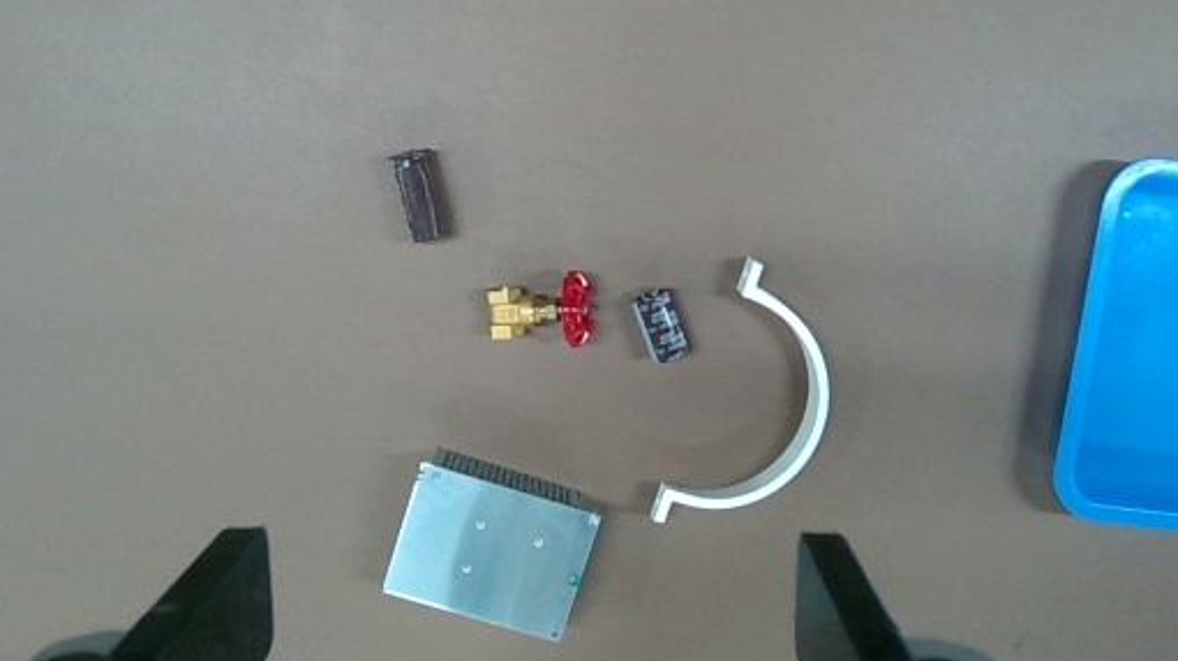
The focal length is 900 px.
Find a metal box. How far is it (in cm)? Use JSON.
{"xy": [497, 539], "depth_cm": 61.8}
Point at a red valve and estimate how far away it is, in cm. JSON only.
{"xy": [573, 308], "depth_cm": 60.0}
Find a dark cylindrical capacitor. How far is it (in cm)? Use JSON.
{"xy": [414, 165], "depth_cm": 60.8}
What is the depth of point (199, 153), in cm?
62.4
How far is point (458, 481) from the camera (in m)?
0.613
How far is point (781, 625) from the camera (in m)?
0.670
